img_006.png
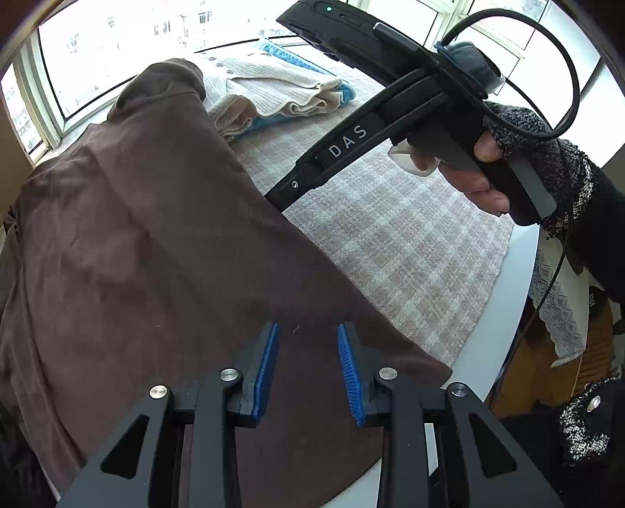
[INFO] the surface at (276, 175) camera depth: 0.230 m
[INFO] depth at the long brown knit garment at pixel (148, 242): 0.158 m
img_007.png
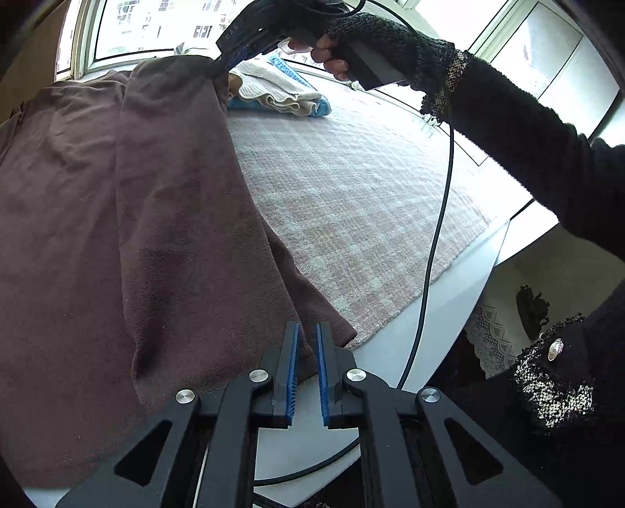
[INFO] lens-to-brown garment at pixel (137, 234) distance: 0.132 m
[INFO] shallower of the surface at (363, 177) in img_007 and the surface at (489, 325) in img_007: the surface at (363, 177) in img_007
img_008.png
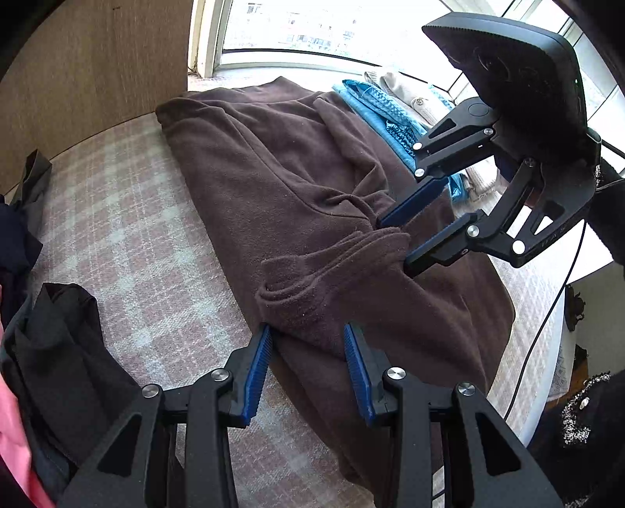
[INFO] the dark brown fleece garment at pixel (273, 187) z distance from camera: 0.148 m
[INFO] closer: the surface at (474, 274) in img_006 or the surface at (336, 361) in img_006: the surface at (336, 361) in img_006
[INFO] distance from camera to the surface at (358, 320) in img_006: 0.162 m
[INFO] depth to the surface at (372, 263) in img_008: 0.118 m
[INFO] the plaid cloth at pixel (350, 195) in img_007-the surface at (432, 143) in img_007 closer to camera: the plaid cloth at pixel (350, 195) in img_007
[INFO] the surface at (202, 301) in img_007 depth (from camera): 0.135 m
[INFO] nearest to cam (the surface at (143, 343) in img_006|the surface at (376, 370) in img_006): the surface at (376, 370) in img_006
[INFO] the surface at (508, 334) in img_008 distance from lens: 0.165 m
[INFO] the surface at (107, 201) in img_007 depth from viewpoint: 0.136 m
